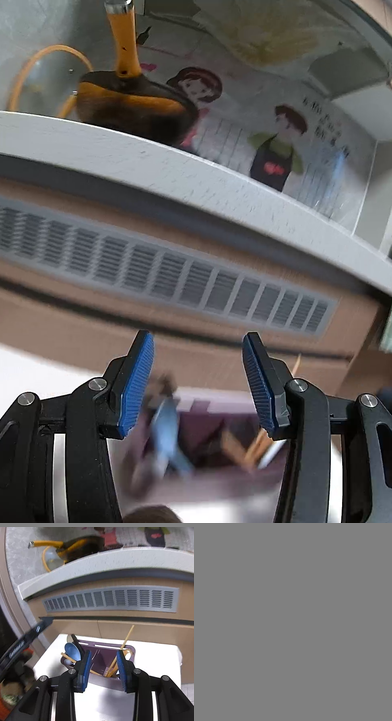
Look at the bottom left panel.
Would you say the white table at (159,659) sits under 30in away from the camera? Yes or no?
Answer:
Yes
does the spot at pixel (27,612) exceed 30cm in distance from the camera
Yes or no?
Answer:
Yes
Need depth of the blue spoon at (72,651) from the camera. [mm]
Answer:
Roughly 266mm
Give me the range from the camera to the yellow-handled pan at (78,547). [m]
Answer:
Roughly 0.39m
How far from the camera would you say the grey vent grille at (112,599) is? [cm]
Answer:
Roughly 31cm
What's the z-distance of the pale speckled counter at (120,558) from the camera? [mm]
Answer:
Roughly 201mm
